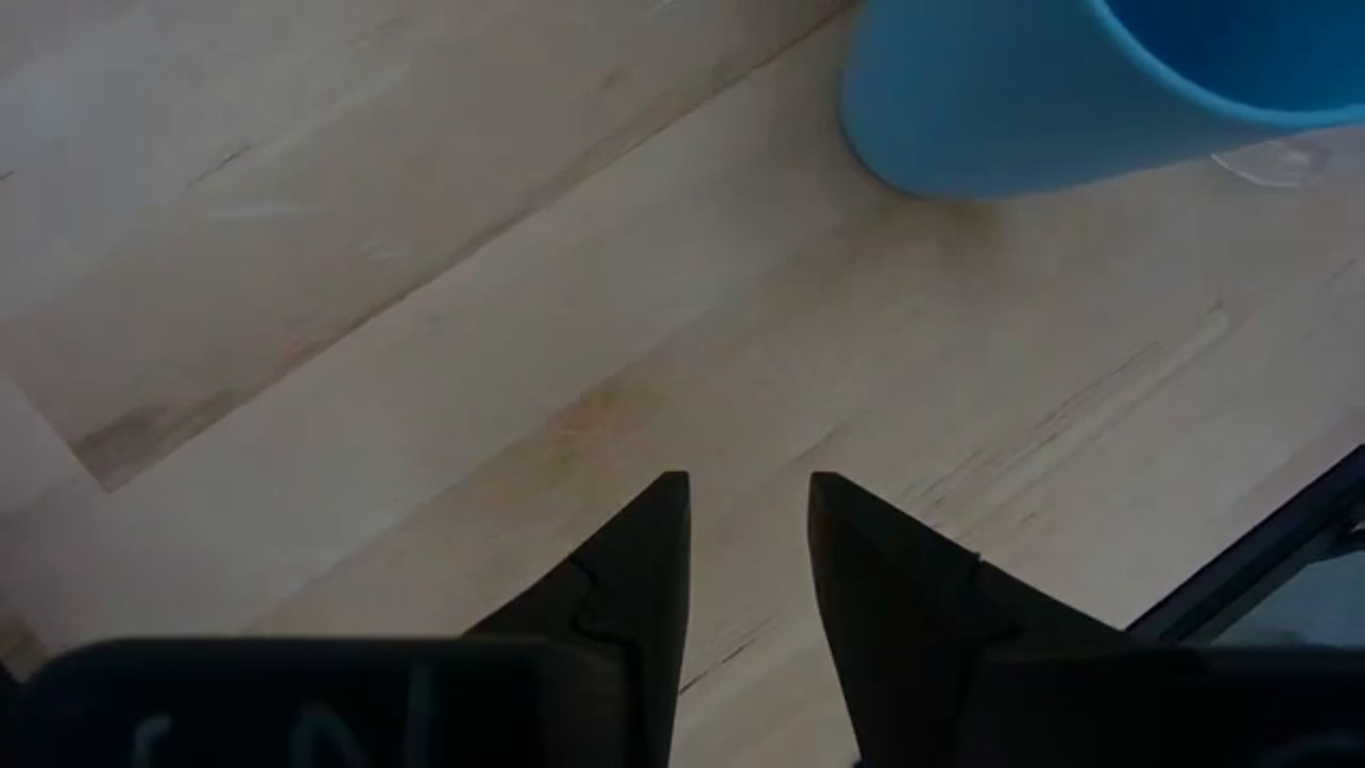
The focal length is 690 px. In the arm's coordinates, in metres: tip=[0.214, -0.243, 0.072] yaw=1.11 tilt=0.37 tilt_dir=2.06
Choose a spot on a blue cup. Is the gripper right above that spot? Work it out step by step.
Blue cup: at (1016, 97)
Going straight down, the gripper lands at: (663, 449)
Offset right in the image: about 0.047 m
Offset up in the image: about 0.068 m
Image right, in the arm's axes = (cos(yaw), sin(yaw)) = (cos(1.11), sin(1.11)) = (0.445, 0.896)
Image up, in the arm's axes = (-sin(yaw), cos(yaw)) = (-0.896, 0.445)
Move = offset right * image right + offset up * image up = 0.047 * (0.445, 0.896) + 0.068 * (-0.896, 0.445) = (-0.040, 0.072) m
New position = tip + move = (0.214, -0.243) + (-0.040, 0.072) = (0.174, -0.171) m
Distance to move = sqrt((-0.040)^2 + 0.072^2) = 0.082 m
Lined up (within 0.02 m)? 0.082 >= 0.02, so no
